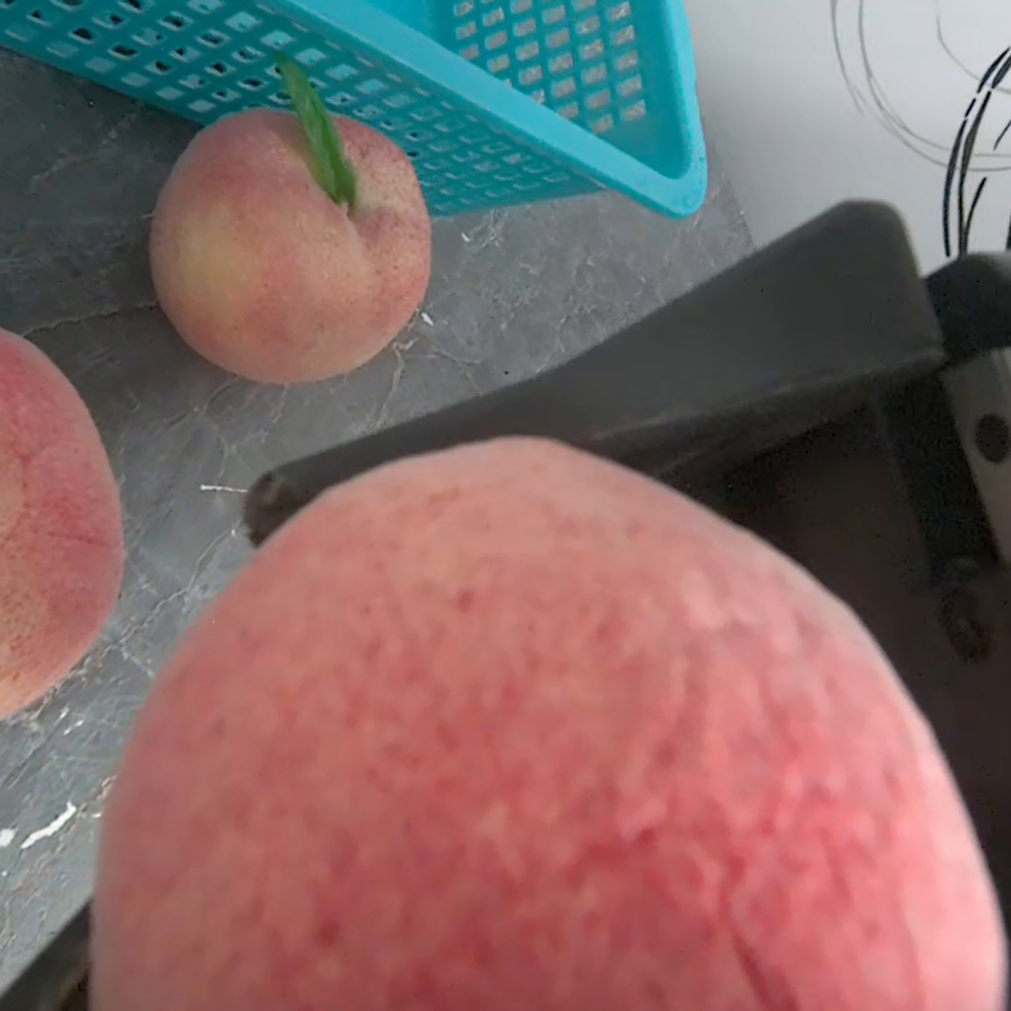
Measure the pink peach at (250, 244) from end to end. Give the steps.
Real size ≈ 7.6 cm
Opposite edges: (149, 234), (428, 263)
Size in the image = √((428 - 149)² + (263 - 234)²) = 281 px
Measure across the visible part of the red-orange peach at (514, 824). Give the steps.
Real size ≈ 6.1 cm
Opposite edges: (104, 824), (970, 824)
Size in the image = 970 - 104 = 866 px
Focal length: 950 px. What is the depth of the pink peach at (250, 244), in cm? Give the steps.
Depth = focal length · real size / size in the image = 950 · 7.6 / 281 = 25.7 cm
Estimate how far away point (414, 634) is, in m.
0.065
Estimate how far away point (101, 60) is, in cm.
26.6
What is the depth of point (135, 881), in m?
0.065
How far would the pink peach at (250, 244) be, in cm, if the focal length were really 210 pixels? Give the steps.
Depth = focal length · real size / size in the image = 210 · 7.6 / 281 = 5.7 cm
